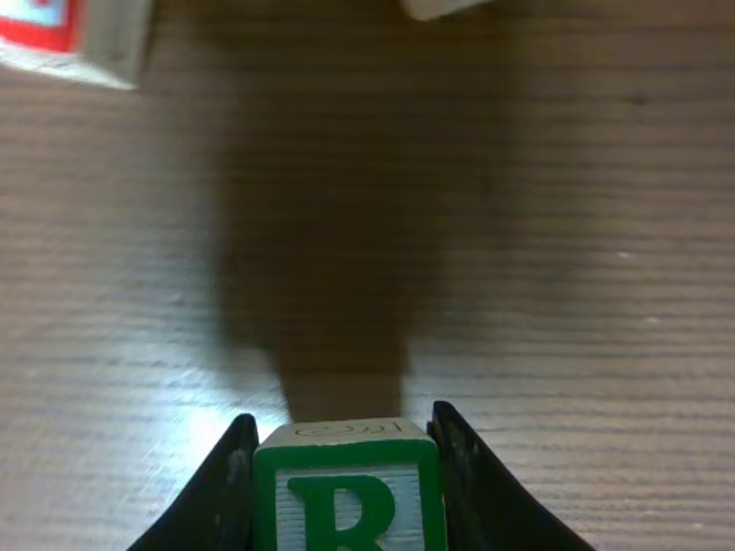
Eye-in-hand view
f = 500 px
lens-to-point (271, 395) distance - 0.121 metres.
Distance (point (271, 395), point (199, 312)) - 0.027 metres.
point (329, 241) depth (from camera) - 0.116 metres.
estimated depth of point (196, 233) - 0.113 metres.
